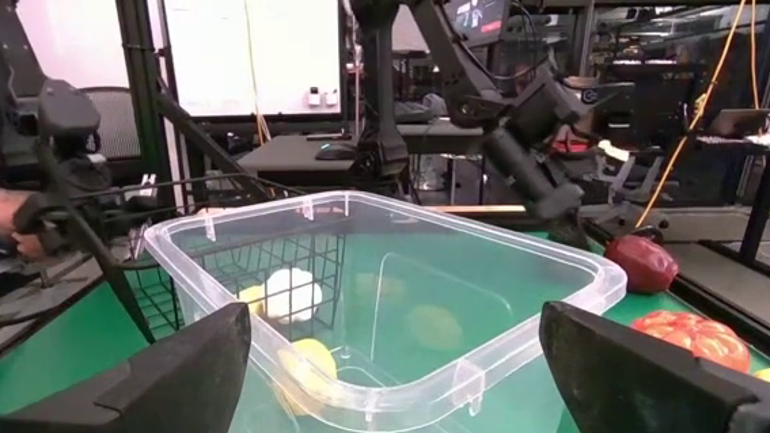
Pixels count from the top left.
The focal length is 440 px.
(1) A robot ignoring depth compares the image sizes of the ribbed red tomato near column 686, row 330 and the yellow lemon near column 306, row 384. Would it underestimate or overestimate the true size of the yellow lemon relative to the ribbed red tomato near column 686, row 330?
Solution: overestimate
(2) After turning this image 90 degrees to the right, is the ribbed red tomato near column 686, row 330 in the bottom or top half?
Solution: bottom
(3) A tight bounding box around the ribbed red tomato near column 686, row 330 must grow to also include the yellow lemon. Which side edge has to be pushed outward, the right or left one?
Solution: left
